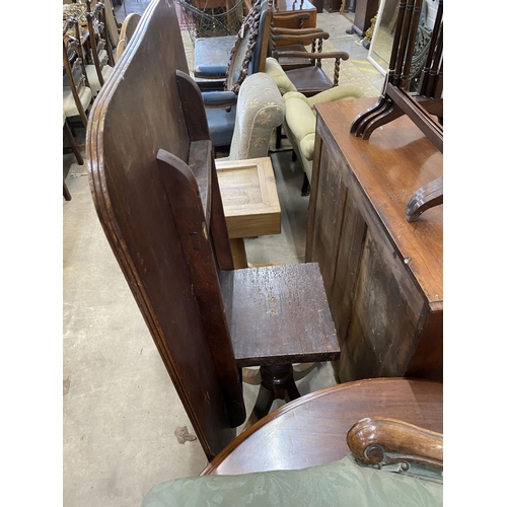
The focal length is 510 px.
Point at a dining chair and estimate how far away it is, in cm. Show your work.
Pixel: (74, 75)
Opposite edges: (69, 17), (84, 126)
Size in pixels = sqrt((84 - 69)^2 + (126 - 17)^2) = 110 px
Physical size: about 70.6 cm
Depth = focal length * physical size / size in pixels = 510 * 70.6 / 110 = 327.3 cm
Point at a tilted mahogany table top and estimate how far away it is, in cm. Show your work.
Pixel: (329, 425)
Opposite edges: (201, 474), (442, 386)
Size in pixels = sqrt((442 - 201)^2 + (474 - 386)^2) = 257 px
Physical size: about 66.8 cm
Depth = focal length * physical size / size in pixels = 510 * 66.8 / 257 = 132.6 cm
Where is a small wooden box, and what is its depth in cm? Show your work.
Pixel: (249, 197)
Opposite edges: (238, 160), (260, 235)
Size in pixels = sqrt((260 - 238)^2 + (235 - 160)^2) = 78 px
Physical size: about 32.8 cm
Depth = focal length * physical size / size in pixels = 510 * 32.8 / 78 = 214.5 cm
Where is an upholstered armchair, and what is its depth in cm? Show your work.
Pixel: (304, 115)
Opposite edges: (273, 58), (308, 192)
Size in pixels = sqrt((308 - 273)^2 + (192 - 58)^2) = 138 px
Physical size: about 70.4 cm
Depth = focal length * physical size / size in pixels = 510 * 70.4 / 138 = 260.2 cm
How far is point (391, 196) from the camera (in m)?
1.39
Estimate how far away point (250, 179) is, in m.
2.25
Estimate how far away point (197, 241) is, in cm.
112.1
